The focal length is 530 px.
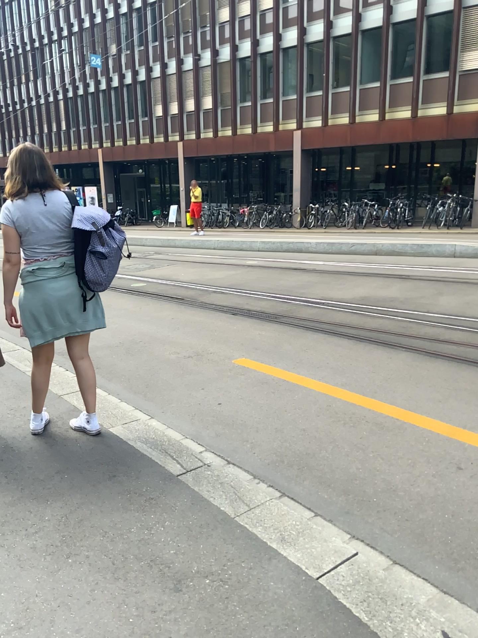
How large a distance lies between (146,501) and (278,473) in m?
0.76

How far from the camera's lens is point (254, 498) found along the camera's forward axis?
8.18 ft

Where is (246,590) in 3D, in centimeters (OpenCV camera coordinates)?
(3, 99, 189)

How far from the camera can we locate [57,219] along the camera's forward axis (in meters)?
2.93

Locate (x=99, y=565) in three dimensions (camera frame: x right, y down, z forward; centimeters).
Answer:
(-53, 98, 204)

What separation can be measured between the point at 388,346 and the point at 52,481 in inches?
129

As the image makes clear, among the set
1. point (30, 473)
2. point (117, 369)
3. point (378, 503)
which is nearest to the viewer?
point (378, 503)

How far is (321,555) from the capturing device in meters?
2.06

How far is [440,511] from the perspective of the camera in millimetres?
2477

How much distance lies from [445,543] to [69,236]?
2.42 meters

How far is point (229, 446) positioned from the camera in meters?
3.19

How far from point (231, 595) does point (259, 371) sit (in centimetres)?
265

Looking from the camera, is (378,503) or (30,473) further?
(30,473)

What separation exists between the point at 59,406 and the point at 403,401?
95.2 inches

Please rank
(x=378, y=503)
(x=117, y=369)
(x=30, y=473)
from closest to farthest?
(x=378, y=503) → (x=30, y=473) → (x=117, y=369)

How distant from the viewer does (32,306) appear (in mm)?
2965

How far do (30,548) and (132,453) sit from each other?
0.83 m

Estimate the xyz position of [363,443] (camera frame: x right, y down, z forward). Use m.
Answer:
(0.74, 0.78, 3.14)

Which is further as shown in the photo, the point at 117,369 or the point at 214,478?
the point at 117,369

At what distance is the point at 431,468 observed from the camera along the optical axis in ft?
9.34

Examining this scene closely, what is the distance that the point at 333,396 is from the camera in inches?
152

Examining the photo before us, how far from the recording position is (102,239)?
9.53 feet
